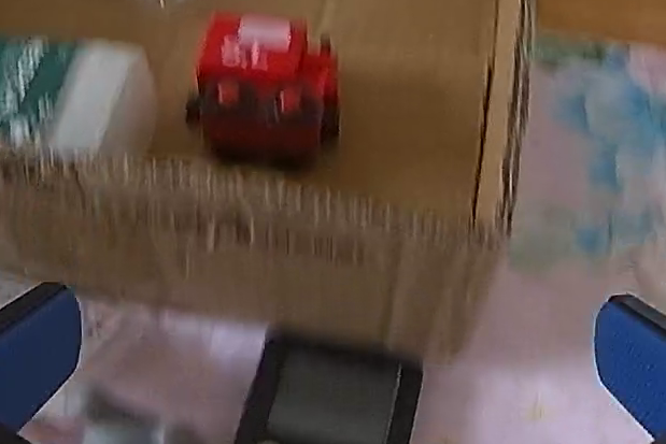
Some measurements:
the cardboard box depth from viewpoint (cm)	21
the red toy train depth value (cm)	27
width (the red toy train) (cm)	5
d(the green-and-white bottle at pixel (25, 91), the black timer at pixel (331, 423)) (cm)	15
